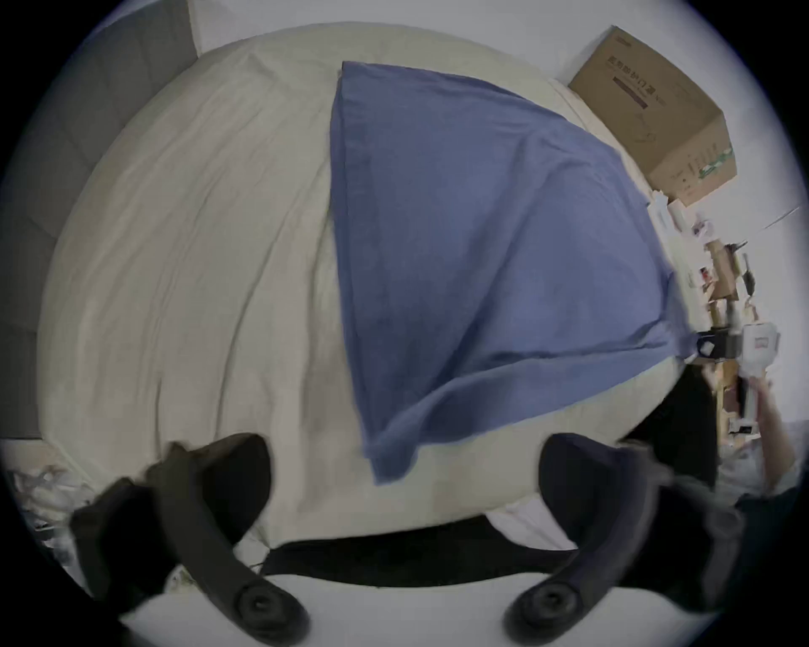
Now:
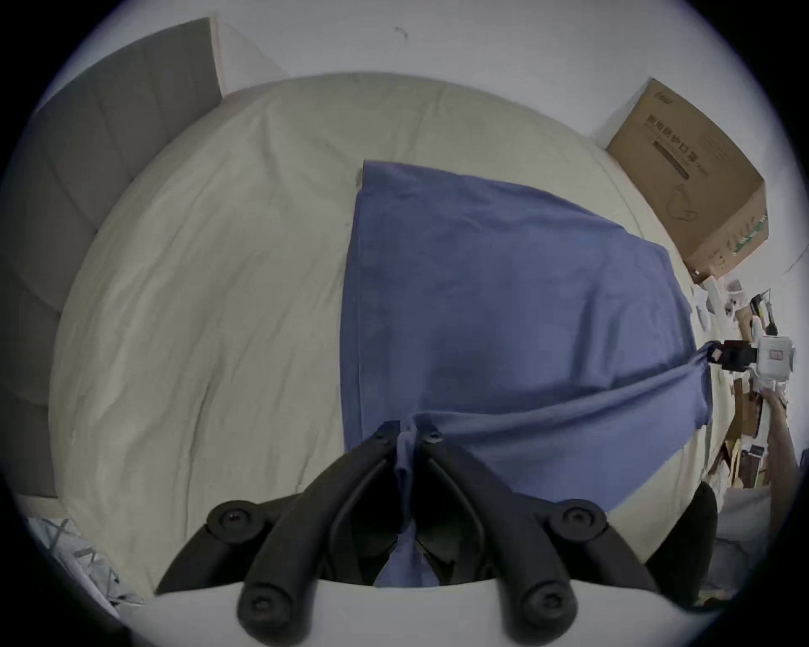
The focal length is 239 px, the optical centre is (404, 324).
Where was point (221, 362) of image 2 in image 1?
[237, 157]
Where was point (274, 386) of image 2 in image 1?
[280, 156]
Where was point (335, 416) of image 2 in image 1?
[327, 162]
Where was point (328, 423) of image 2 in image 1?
[322, 166]
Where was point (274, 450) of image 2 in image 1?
[275, 189]
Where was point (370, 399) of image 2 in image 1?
[354, 155]
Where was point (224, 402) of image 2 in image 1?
[236, 175]
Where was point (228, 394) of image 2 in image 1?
[240, 170]
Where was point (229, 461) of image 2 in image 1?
[231, 210]
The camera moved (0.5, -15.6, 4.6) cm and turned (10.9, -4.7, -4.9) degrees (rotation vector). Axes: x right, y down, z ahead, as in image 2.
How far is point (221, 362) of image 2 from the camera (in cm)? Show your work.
In image 1: (237, 157)
Lens distortion: too large to triangulate
Depth ≈ 13.5 cm
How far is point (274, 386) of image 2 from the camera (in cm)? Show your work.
In image 1: (280, 156)
Lens distortion: too large to triangulate
Depth ≈ 13.6 cm
